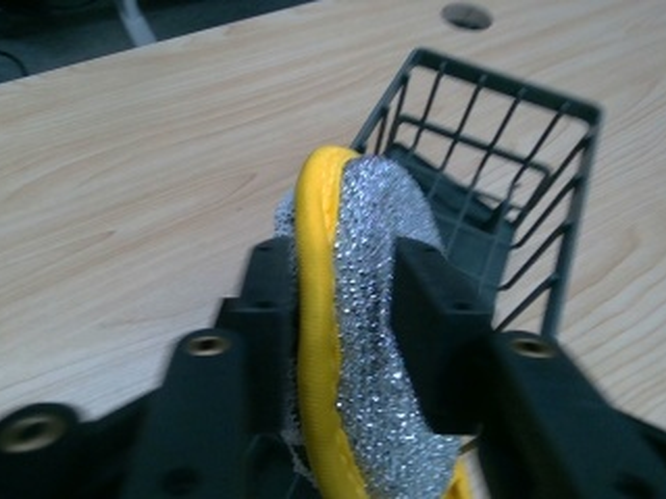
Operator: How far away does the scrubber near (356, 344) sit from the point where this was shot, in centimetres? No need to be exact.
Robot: Approximately 10 cm.
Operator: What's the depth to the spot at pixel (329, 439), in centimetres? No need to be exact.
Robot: Approximately 10 cm.
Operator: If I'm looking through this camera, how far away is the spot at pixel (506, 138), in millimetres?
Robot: Approximately 350 mm.
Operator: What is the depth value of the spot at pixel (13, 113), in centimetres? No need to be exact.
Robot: Approximately 31 cm.
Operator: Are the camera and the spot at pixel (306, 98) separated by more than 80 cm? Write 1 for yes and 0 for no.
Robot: 0
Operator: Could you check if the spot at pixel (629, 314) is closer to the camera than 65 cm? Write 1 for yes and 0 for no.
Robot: 1
